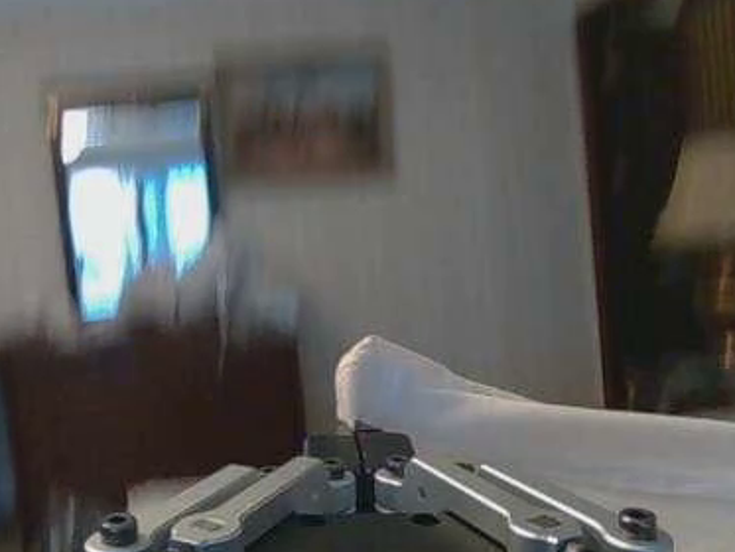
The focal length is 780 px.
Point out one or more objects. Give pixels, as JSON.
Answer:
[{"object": "cream cloth", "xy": [544, 436]}]

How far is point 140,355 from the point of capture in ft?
9.796

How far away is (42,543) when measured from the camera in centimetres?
282.6

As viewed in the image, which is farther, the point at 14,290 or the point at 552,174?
the point at 552,174

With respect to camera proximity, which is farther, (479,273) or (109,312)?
(479,273)

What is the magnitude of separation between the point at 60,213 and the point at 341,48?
4.907 ft

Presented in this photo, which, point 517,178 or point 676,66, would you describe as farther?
point 517,178

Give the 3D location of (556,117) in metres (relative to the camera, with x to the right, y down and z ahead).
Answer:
(0.928, -0.784, 3.900)

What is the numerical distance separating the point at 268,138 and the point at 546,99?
1.390m

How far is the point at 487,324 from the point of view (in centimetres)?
386.0

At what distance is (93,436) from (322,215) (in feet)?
4.673

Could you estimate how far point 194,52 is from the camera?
3486mm

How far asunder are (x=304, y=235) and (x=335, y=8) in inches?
42.22

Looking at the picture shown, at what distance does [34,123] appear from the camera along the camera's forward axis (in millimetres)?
3331

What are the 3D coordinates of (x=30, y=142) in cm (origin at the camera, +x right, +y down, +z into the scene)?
(-148.8, -58.9, 333.0)

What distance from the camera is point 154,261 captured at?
3.204 metres

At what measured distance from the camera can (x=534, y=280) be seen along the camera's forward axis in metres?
3.908

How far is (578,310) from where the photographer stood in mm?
3964
